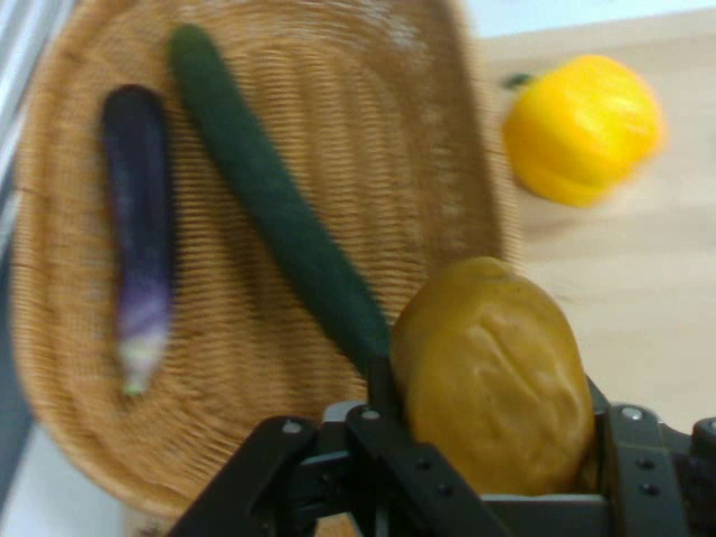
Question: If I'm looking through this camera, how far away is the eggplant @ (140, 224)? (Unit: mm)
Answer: approximately 408 mm

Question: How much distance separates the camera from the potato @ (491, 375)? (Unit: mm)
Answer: approximately 139 mm

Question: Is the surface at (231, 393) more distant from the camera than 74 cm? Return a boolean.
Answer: false

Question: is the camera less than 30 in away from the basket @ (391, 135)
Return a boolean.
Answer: true

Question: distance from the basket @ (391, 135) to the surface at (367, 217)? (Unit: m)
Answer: approximately 0.058 m

